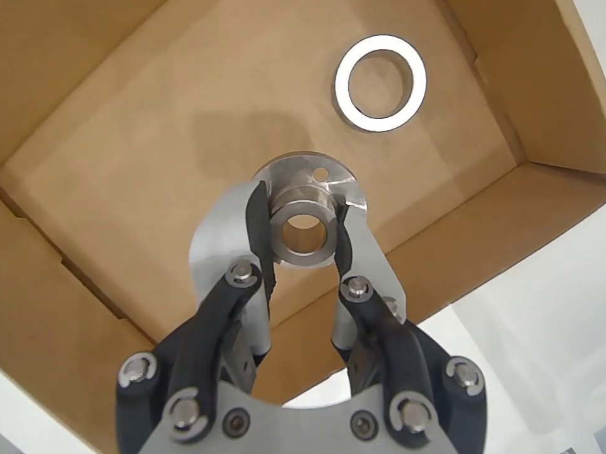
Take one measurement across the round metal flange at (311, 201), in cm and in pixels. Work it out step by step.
Actual size ≈ 4.9 cm
Edges: (299, 152), (328, 263)
Size in pixels = √((328 - 299)² + (263 - 152)²) = 115 px
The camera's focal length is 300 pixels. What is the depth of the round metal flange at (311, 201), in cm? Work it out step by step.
Distance = focal length · actual size / size in pixels = 300 · 4.9 / 115 = 12.8 cm
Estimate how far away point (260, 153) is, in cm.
18.7
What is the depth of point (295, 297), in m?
0.213
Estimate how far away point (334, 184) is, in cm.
13.0
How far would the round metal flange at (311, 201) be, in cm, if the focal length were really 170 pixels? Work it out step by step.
Distance = focal length · actual size / size in pixels = 170 · 4.9 / 115 = 7.2 cm
